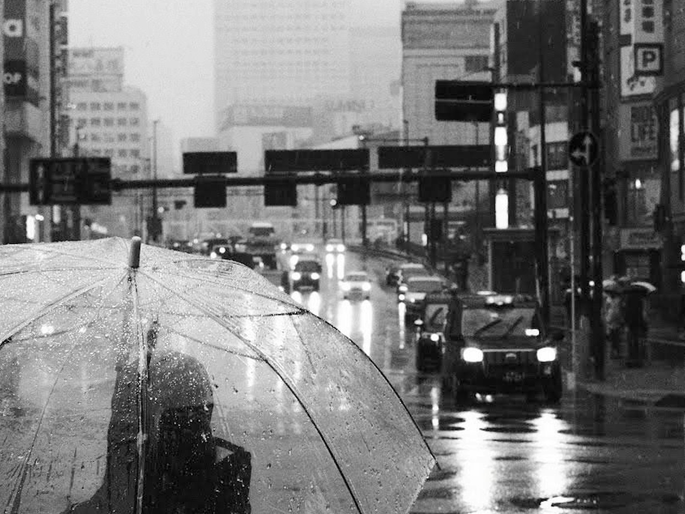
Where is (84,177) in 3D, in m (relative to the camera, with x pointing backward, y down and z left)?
(-71.10, -3.03, 9.81)

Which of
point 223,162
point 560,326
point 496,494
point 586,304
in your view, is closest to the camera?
point 496,494

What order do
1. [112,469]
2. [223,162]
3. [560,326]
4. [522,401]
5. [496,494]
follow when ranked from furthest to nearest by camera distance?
[223,162], [560,326], [522,401], [496,494], [112,469]

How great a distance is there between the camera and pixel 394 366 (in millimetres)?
46026

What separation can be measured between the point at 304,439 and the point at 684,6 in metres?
68.8

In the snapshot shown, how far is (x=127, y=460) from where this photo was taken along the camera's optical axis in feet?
13.8

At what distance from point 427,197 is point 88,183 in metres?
14.0

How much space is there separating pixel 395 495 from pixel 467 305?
2984 cm

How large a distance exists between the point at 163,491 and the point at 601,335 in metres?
36.9

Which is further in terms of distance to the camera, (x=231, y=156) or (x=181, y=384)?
(x=231, y=156)

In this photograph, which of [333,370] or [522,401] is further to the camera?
[522,401]

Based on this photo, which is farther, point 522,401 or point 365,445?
point 522,401

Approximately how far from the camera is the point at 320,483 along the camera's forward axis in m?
4.65

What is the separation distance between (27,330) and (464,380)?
94.0 feet

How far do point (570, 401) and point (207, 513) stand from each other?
3004cm

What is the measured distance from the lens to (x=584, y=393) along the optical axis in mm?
36176

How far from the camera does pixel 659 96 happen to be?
254ft

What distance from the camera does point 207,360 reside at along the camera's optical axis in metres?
4.41

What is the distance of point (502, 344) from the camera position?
3302cm

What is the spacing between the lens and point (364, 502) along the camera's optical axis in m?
4.74

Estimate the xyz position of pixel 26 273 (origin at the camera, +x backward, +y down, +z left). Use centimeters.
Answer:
(-465, 4, 78)

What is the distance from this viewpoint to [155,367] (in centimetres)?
430

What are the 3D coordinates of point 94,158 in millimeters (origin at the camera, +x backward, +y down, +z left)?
(-71278, -3748, 9433)
